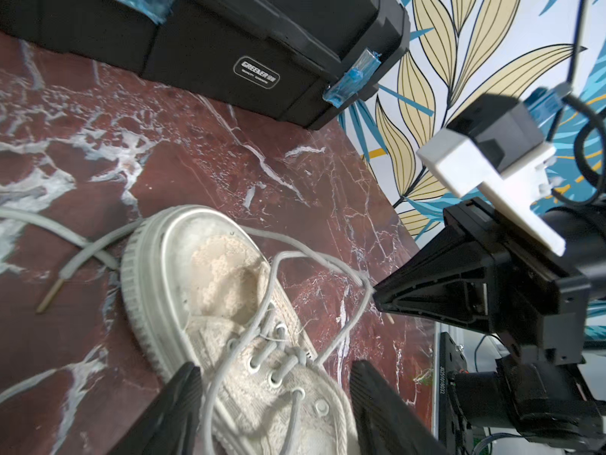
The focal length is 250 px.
Must the end effector translate rightward to align with the shoe at (199, 281)?
no
Tell me whether the black toolbox at (259, 54) is above or below the gripper axis in the wrist view, and how far. (in cm) Round it.
up: 12 centimetres
Say the depth of the black toolbox at (259, 54). (in cm) Round it.
approx. 25 centimetres
The black toolbox at (259, 54) — left of the gripper or not?
yes
Would a 9.7 centimetres advance of the TCP along its approach vector fall short of the shoe at (199, 281)?
no
